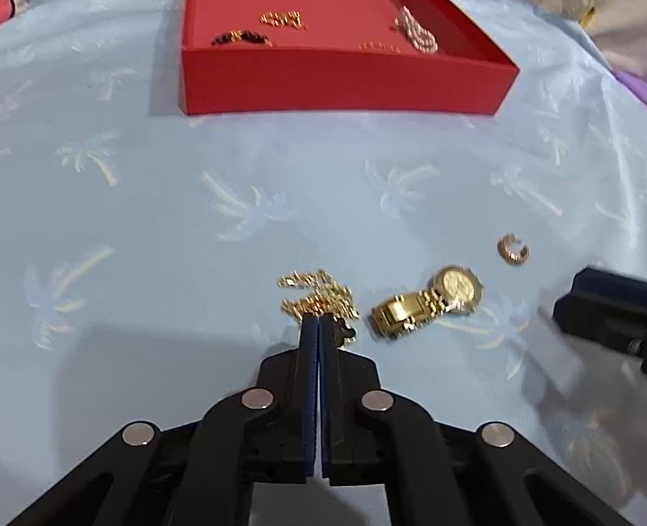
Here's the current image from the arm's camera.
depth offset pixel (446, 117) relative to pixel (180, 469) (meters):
0.199
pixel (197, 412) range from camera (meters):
0.120
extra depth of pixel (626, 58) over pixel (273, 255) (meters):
0.331
